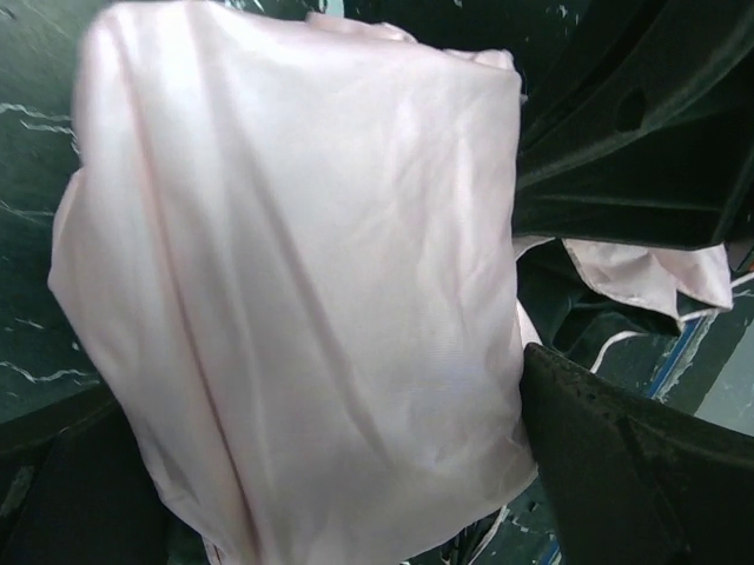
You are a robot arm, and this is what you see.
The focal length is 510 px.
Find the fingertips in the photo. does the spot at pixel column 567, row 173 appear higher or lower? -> Higher.
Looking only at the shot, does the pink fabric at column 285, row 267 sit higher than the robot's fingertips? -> Yes.
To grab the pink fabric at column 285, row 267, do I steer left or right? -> Left.
